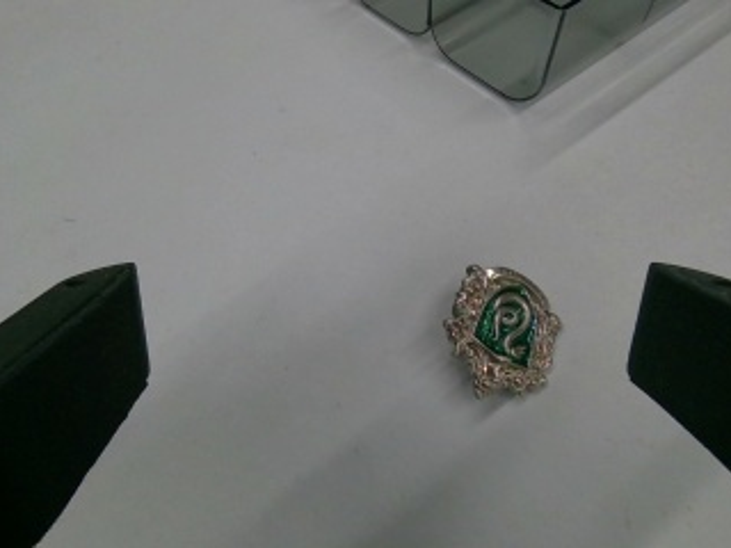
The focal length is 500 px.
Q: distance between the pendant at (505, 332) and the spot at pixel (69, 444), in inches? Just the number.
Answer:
4.3
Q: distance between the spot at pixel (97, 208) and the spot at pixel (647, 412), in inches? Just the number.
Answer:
7.9
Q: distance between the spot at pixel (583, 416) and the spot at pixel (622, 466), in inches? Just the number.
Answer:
0.6
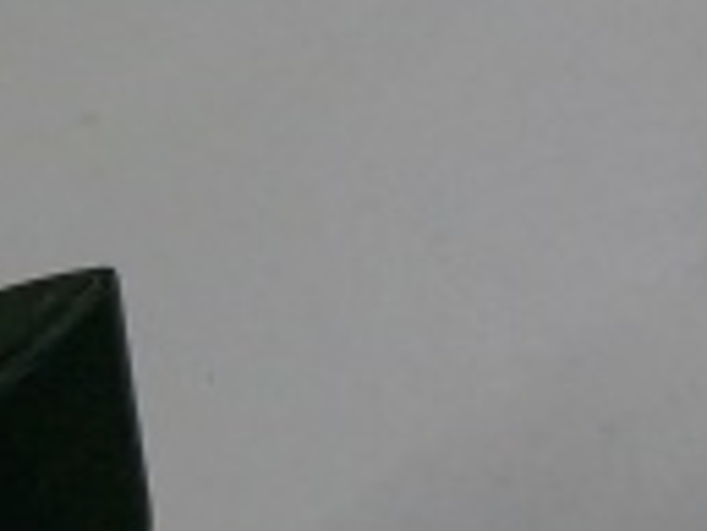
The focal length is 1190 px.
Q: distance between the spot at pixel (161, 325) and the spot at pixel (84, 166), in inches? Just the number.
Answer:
2.0
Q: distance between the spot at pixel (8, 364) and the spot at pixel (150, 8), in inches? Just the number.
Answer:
8.3
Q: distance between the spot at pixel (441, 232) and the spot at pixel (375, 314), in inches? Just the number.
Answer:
0.8
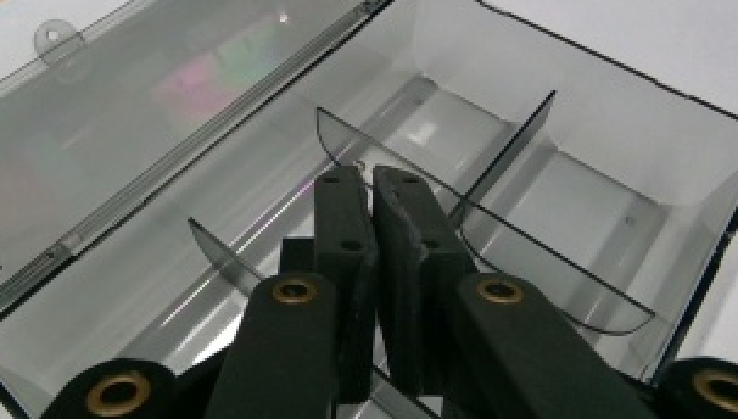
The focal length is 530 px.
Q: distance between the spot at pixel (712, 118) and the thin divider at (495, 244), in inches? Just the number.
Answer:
2.9
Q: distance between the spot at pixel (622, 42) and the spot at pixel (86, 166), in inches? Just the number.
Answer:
9.2
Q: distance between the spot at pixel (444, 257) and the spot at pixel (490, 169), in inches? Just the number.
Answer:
3.7
